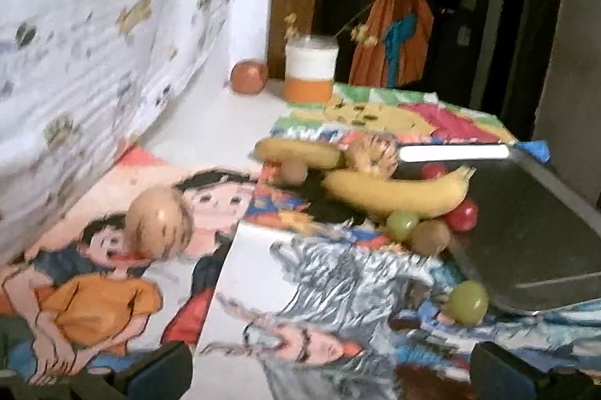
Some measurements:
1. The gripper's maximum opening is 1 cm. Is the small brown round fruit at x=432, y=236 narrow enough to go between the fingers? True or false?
False.
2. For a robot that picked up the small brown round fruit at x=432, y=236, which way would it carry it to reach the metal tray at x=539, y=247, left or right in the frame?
Right.
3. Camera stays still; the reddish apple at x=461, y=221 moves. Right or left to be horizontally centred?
Left.
